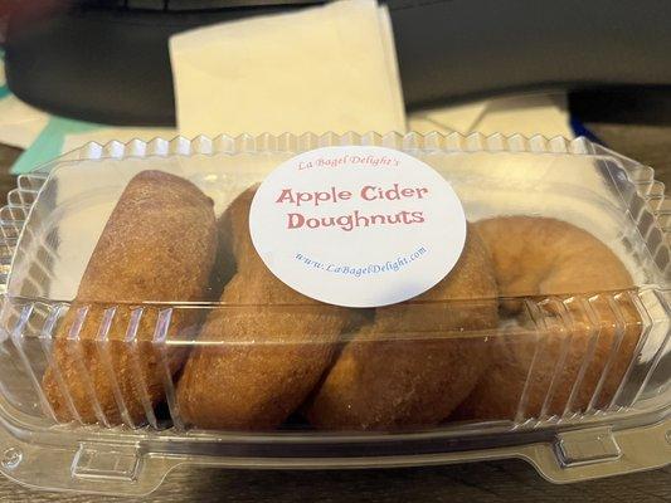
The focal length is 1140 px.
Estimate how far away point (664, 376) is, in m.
0.351
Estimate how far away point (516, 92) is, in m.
0.492
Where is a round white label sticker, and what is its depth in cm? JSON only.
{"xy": [358, 226], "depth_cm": 34.7}
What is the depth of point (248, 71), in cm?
48.4
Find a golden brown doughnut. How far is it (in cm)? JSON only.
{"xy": [116, 287], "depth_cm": 33.5}
